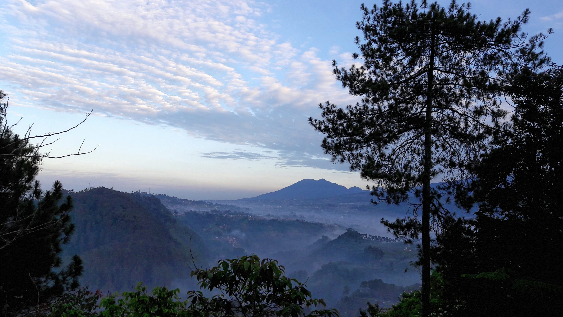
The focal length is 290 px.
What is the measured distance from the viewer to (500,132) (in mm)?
6535

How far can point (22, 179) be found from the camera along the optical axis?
6816 millimetres

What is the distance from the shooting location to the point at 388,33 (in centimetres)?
740

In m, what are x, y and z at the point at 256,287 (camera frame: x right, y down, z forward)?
(-0.25, 1.27, 2.88)

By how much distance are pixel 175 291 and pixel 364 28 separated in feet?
24.2

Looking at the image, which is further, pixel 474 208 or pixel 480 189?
pixel 474 208

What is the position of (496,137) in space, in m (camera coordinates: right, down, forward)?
(4.78, -0.47, 6.49)

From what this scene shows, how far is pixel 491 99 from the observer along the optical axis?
22.9 feet

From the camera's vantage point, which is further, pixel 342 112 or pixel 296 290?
pixel 342 112

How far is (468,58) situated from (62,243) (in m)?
11.1

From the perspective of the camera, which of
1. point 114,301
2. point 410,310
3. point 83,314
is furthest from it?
point 410,310

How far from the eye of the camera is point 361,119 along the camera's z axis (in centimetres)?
758

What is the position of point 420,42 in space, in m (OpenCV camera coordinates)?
(3.50, -2.92, 7.34)

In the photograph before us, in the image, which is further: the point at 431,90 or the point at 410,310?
the point at 410,310

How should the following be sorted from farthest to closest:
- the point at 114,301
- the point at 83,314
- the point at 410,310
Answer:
the point at 410,310, the point at 83,314, the point at 114,301

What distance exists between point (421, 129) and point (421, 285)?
12.6ft

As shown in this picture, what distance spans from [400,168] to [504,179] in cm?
247

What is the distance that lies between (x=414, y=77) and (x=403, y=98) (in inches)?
22.2

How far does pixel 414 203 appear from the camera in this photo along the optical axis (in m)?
7.19

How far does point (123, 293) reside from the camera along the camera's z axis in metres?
3.43

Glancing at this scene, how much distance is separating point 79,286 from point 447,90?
11.1m

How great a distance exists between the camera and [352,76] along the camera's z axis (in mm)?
7777

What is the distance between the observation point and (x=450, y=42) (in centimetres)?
726
